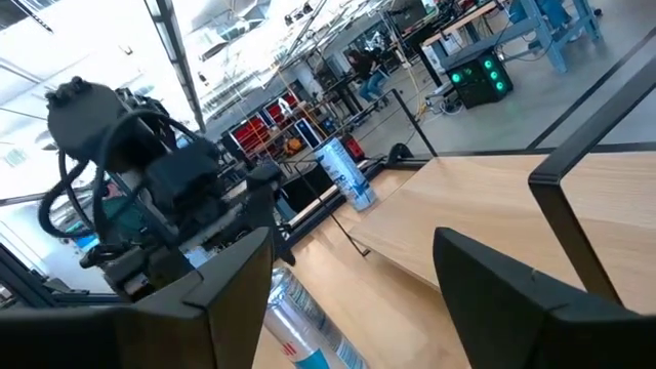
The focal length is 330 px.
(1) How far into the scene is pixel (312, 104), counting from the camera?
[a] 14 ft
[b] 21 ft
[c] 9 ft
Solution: a
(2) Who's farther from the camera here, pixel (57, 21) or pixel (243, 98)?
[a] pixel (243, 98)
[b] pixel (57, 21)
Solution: a
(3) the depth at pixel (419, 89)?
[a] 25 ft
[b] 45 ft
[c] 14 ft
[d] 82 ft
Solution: c
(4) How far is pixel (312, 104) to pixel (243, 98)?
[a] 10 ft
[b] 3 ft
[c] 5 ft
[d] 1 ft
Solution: b
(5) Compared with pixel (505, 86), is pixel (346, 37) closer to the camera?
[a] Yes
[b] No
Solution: b
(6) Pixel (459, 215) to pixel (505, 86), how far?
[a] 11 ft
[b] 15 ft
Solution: a
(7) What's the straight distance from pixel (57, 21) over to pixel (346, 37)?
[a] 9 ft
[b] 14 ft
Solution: a
